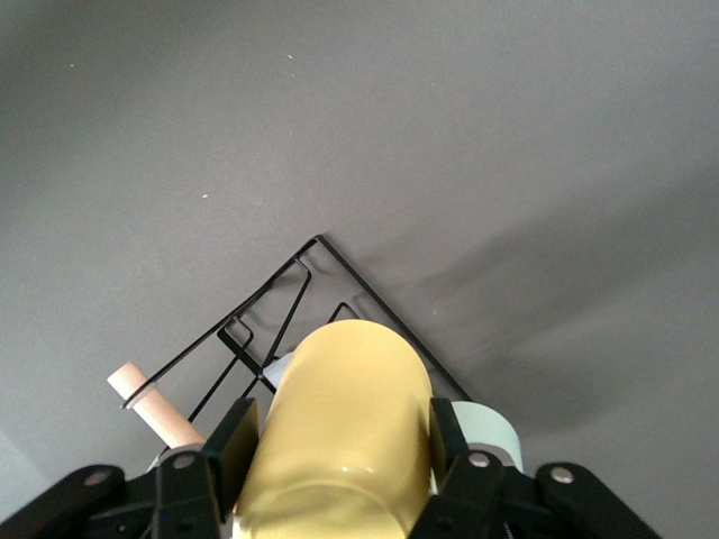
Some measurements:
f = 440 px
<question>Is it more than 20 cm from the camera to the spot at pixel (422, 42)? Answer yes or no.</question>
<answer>yes</answer>
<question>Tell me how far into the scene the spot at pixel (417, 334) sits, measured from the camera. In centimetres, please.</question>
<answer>35.7 cm, roughly.</answer>
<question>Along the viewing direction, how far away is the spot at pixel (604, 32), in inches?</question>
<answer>Looks like 11.1 in.</answer>
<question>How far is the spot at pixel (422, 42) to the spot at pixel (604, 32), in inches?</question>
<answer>I'd say 4.7 in.</answer>
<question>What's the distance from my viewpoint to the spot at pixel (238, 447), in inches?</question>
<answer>Around 5.2 in.</answer>
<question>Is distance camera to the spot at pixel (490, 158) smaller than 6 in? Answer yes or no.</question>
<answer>no</answer>
